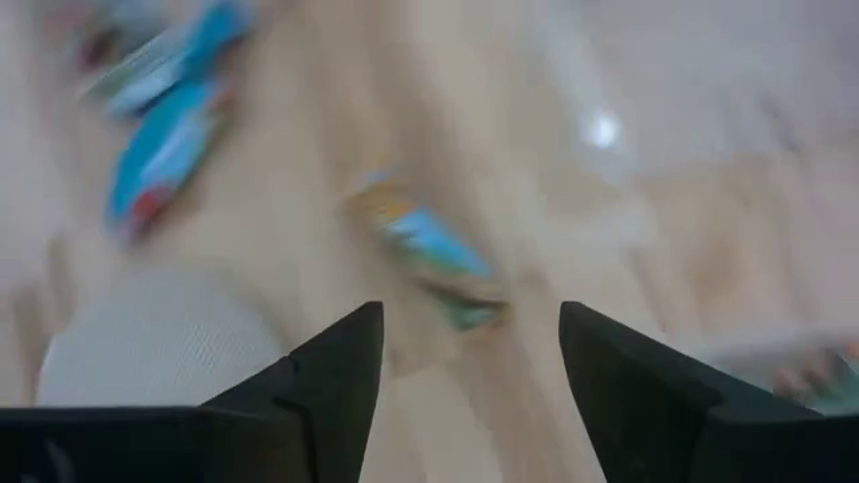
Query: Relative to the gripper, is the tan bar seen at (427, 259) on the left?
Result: Yes.
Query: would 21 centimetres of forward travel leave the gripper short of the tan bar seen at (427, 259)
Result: No.
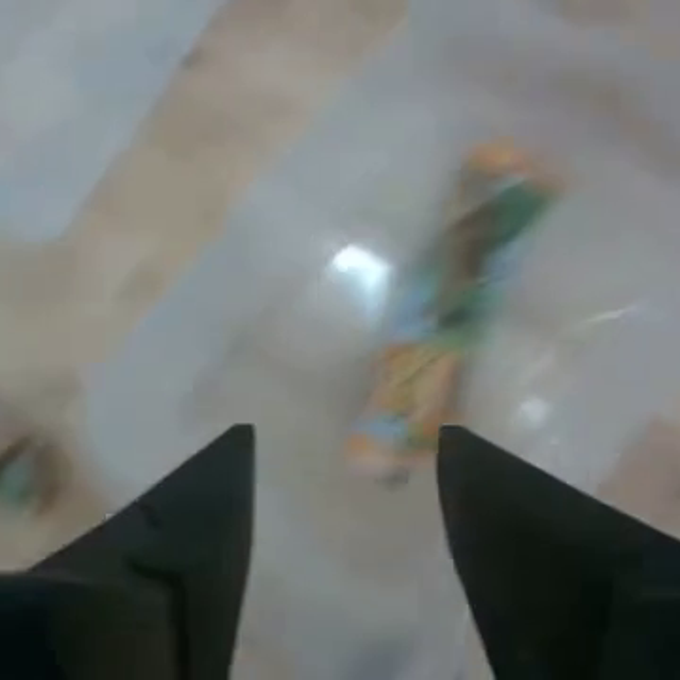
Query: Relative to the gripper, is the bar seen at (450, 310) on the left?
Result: No.
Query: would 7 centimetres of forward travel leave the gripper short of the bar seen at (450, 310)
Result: Yes.
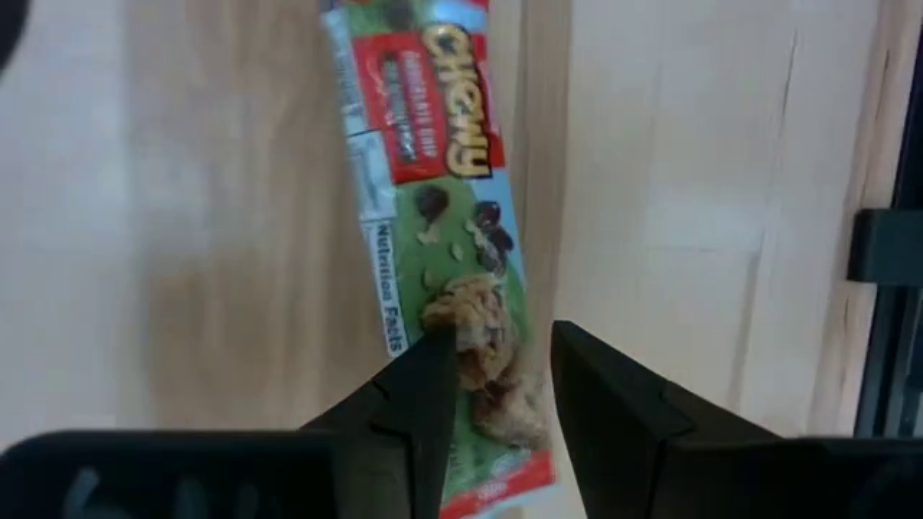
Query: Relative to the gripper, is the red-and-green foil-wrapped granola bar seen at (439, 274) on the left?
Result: Yes.
